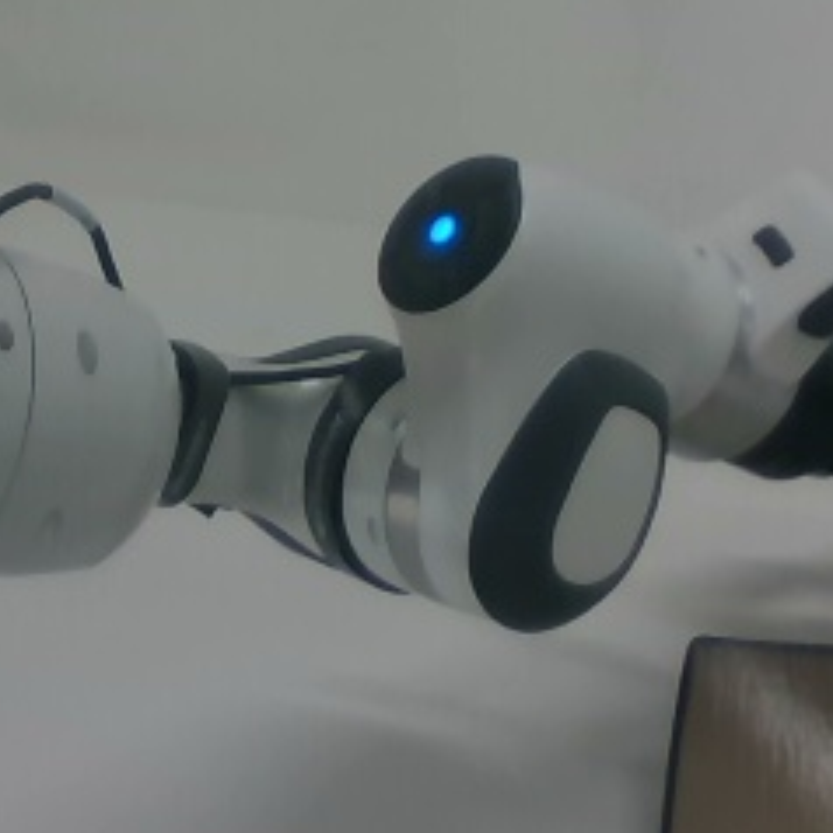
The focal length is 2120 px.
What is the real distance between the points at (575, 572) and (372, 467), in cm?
9.0
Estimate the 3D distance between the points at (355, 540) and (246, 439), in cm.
6.0
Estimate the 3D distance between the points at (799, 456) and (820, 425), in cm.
1.8
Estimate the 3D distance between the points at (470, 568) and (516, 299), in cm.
10.3
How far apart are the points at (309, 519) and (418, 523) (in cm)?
7.0
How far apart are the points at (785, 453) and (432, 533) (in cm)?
18.9
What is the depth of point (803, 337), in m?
0.861
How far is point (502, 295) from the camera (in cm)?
78.3
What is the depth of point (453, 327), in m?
0.791
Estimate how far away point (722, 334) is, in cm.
84.6
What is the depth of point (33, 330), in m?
0.660
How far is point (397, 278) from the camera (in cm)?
81.1
